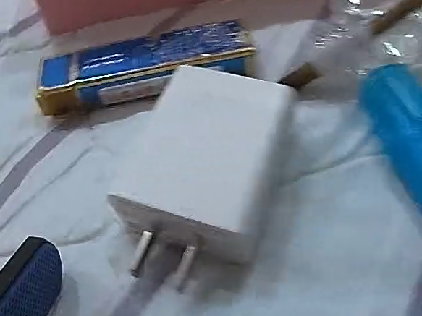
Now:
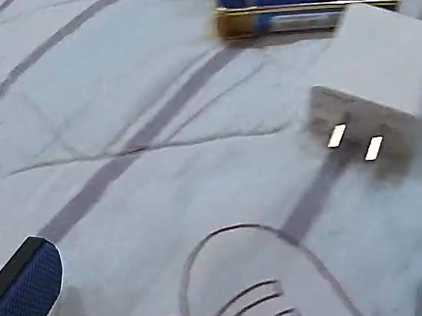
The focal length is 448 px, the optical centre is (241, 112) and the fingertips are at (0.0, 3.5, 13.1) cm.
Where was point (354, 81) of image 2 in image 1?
[156, 184]
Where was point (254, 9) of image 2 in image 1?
[76, 83]
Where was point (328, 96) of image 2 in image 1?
[126, 204]
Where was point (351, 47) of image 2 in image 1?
[164, 133]
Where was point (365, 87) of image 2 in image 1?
[170, 192]
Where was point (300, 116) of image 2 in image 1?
[116, 218]
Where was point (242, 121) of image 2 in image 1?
[55, 227]
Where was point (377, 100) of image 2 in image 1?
[180, 212]
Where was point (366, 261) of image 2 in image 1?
out of view
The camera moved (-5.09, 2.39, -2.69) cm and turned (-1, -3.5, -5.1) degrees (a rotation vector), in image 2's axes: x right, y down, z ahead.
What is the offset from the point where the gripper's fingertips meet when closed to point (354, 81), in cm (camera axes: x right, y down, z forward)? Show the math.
Match in image 1: (156, 184)
Lens distortion: small
Corrected for the turn = (156, 184) rotated by (1, 3.5, 5.1) degrees = (179, 169)
Disparity in x = 179 - 354 = -175 px
Pixels from centre = 179 - 241 = -62 px
Depth = (focal length × move right - pixels from centre × move ahead) / disparity = (448 × (-5.09) - (-62) × (-2.69)) / (-175) = (-2280.32 - 166.78) / (-175) = -2447.1 / (-175) = 14.0 cm
Right of the camera = (x - centre x) × depth / focal length = (354 - 241) × 14.0 / 448 = 3.5 cm
Down from the camera = (y - centre y) × depth / focal length = (81 - 112) × 14.0 / 448 = -1.0 cm
From the fingertips = (right, down, depth) - fingertips = (3.5, -1.0, 14.0) - (0.0, 3.5, 13.1) = (3.5, -4.5, 0.9) cm
Would closing now pinch that exact spot? no
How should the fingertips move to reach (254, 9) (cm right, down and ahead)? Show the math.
Match in image 1: (76, 83)
Lens distortion: small
Corrected for the turn = (76, 83) rotated by (1, 3.5, 5.1) degrees = (110, 63)
Disparity in x = 110 - 254 = -144 px
Pixels from centre = 110 - 241 = -131 px
Depth = (focal length × move right - pixels from centre × move ahead) / disparity = (448 × (-5.09) - (-131) × (-2.69)) / (-144) = (-2280.32 - 352.39) / (-144) = -2632.71 / (-144) = 18.3 cm
Right of the camera = (x - centre x) × depth / focal length = (254 - 241) × 18.3 / 448 = 0.5 cm
Down from the camera = (y - centre y) × depth / focal length = (9 - 112) × 18.3 / 448 = -4.2 cm
From the fingertips = (right, down, depth) - fingertips = (0.5, -4.2, 18.3) - (0.0, 3.5, 13.1) = (0.5, -7.7, 5.2) cm
Would closing now pinch that exact spot? no
